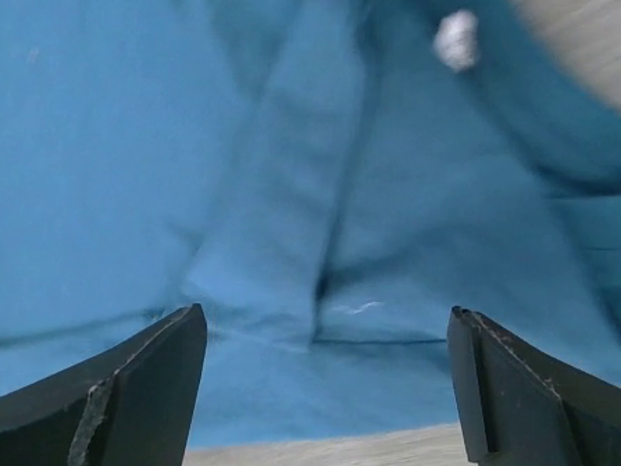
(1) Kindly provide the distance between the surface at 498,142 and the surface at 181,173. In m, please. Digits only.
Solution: 0.154
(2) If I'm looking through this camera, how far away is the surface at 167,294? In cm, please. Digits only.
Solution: 31.0
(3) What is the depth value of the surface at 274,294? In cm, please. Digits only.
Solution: 26.3
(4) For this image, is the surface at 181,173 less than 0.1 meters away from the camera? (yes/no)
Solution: No
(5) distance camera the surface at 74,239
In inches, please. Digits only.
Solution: 13.0
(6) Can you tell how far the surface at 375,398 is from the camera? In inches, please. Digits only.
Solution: 10.0
